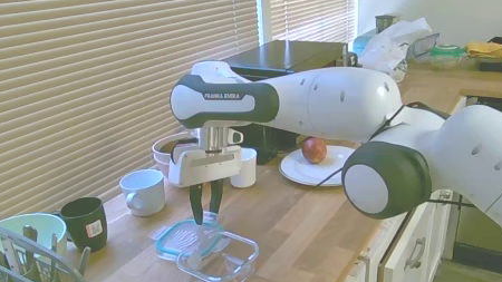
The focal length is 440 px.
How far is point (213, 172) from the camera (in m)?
0.96
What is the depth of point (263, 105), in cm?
67.4
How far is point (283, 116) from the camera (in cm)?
67.7
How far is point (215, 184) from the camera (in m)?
1.00
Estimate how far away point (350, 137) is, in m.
0.66
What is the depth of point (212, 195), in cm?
100.8
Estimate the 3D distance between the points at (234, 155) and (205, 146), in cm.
11.1
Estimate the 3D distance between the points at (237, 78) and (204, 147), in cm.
16.9
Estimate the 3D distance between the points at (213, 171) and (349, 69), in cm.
43.1
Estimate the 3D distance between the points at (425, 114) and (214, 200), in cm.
53.3
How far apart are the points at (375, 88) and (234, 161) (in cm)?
48.4
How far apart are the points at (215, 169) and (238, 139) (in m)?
0.09
